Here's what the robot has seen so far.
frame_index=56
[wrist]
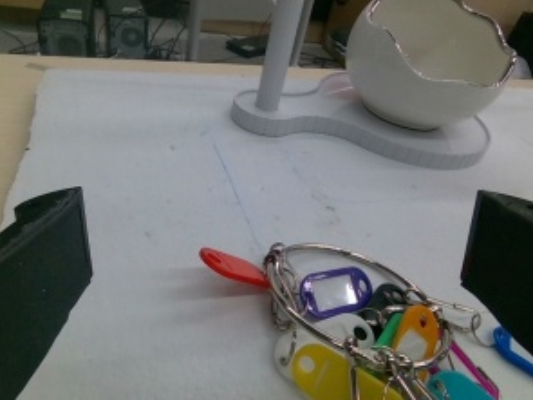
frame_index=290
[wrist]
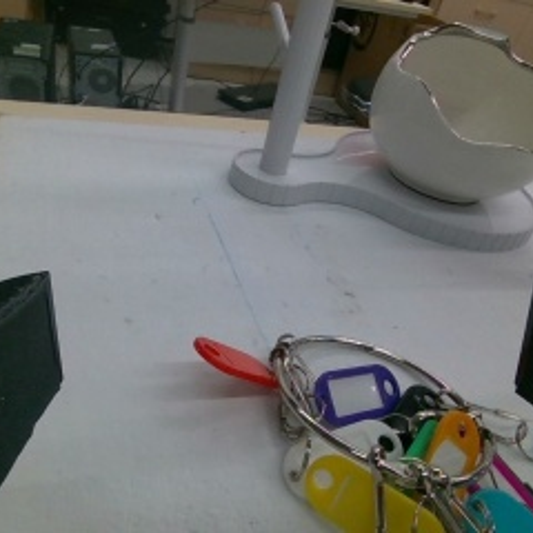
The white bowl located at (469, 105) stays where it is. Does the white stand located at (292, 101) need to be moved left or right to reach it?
right
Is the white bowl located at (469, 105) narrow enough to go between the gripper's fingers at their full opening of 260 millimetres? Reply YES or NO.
YES
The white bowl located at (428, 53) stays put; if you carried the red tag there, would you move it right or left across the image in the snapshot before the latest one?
right
